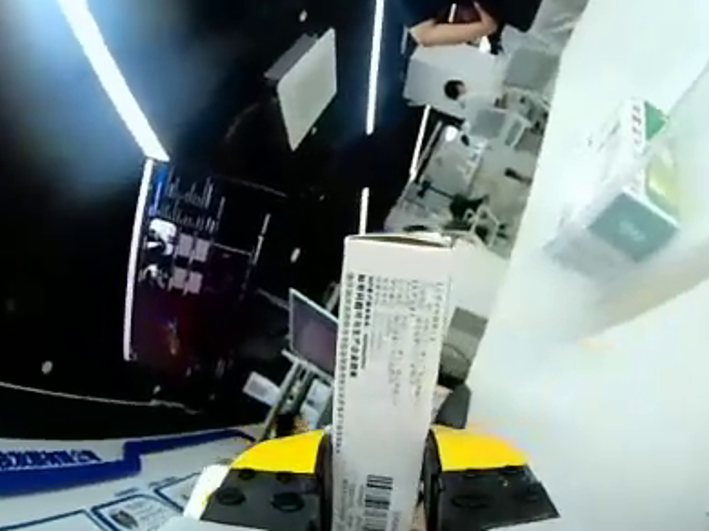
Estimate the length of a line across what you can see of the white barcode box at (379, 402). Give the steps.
Real span ≈ 2.7 cm
Endpoints: (335, 399), (431, 406)
Apparent span = √((431 − 335)² + (406 − 399)²) = 96 px
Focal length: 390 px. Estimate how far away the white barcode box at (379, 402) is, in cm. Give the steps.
Depth = focal length × real span ÷ apparent span = 390 × 2.7 ÷ 96 = 11.0 cm
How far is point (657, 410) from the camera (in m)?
0.160
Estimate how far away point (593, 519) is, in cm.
16.0
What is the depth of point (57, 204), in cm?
164.7
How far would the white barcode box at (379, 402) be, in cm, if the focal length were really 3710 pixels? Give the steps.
Depth = focal length × real span ÷ apparent span = 3710 × 2.7 ÷ 96 = 104.3 cm
